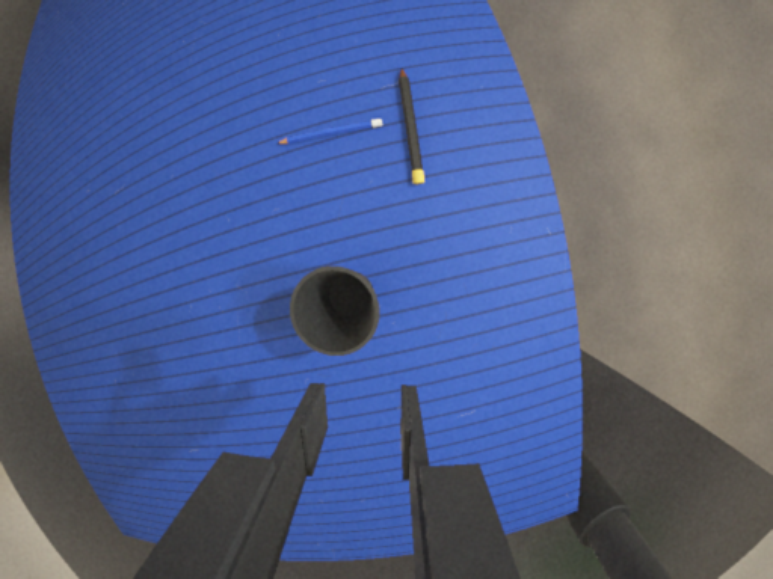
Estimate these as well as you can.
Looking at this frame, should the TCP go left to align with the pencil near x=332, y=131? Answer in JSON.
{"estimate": true}
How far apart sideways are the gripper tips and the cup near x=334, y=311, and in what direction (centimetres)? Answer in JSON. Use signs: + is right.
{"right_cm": -4.2}
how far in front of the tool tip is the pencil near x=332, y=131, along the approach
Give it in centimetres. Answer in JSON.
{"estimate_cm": 19.6}
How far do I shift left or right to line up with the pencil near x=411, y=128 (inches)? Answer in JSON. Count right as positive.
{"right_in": 1.2}
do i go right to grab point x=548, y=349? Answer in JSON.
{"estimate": true}
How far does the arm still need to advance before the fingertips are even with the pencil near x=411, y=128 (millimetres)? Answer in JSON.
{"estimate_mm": 191}
